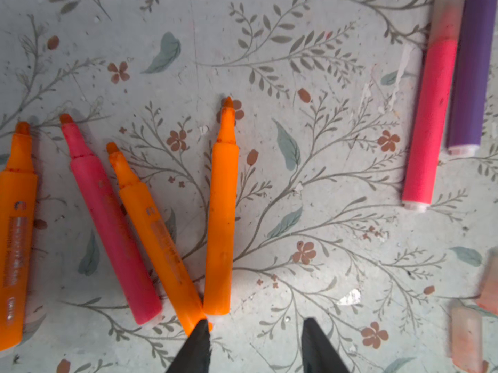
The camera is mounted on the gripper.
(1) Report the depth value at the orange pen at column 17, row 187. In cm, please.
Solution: 12.5 cm
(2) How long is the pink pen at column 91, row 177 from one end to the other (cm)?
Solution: 11.7 cm
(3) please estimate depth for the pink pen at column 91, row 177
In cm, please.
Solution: 12.7 cm
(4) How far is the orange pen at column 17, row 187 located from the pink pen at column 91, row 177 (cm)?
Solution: 3.9 cm
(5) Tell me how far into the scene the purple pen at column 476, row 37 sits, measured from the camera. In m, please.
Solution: 0.144 m
